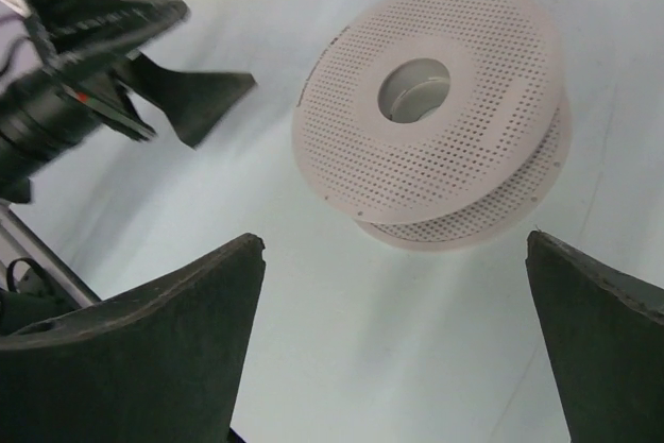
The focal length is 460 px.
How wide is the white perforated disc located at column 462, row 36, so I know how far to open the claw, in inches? 7.5
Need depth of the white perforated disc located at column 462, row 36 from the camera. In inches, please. 12.5
